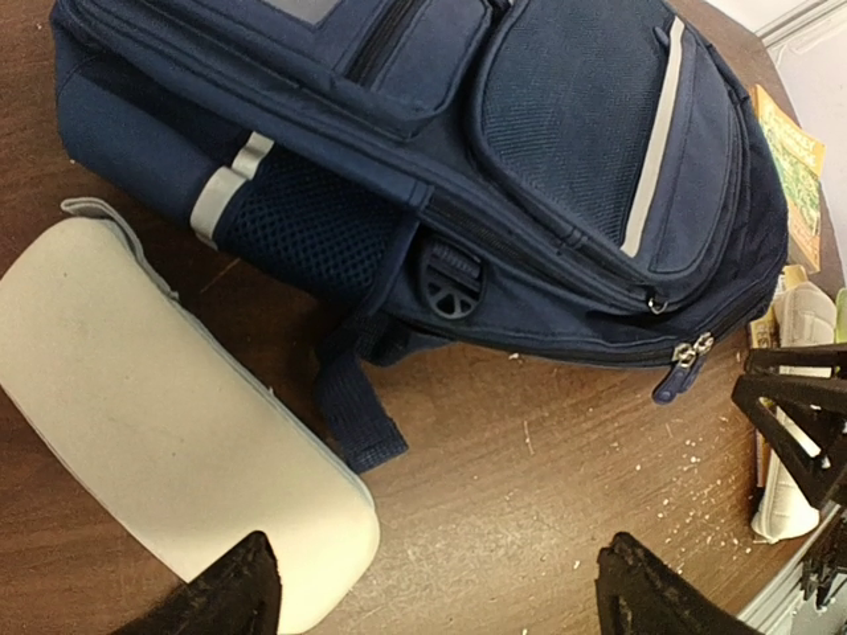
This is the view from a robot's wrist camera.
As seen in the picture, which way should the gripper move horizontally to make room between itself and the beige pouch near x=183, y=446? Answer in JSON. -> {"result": "right"}
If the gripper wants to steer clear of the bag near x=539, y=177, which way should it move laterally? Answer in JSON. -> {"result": "left"}
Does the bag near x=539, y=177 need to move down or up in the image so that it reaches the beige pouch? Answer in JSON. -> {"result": "down"}
